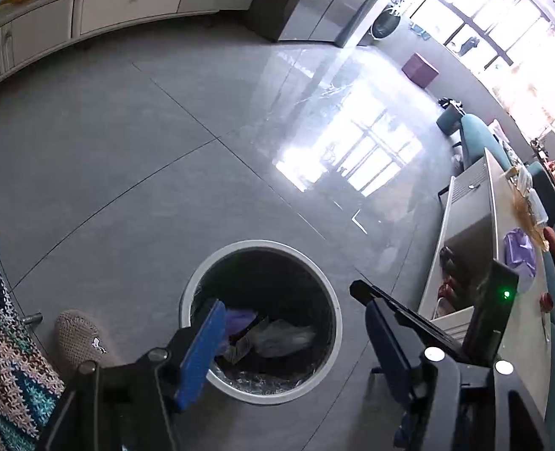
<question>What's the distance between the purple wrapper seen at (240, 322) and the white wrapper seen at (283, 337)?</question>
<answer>about 8.6 cm</answer>
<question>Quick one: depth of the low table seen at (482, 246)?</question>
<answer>about 68.4 cm</answer>
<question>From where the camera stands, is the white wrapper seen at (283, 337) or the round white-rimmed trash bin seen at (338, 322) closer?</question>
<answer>the round white-rimmed trash bin</answer>
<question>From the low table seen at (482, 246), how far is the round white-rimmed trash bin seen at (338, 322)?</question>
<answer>about 67.5 cm</answer>
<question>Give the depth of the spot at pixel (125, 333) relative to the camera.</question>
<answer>about 46.7 cm</answer>
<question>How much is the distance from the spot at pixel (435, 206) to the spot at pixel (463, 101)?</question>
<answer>about 267.2 cm</answer>
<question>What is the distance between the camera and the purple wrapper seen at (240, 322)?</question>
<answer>about 47.6 cm</answer>
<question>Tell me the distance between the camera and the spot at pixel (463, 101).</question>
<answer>about 257.1 cm</answer>
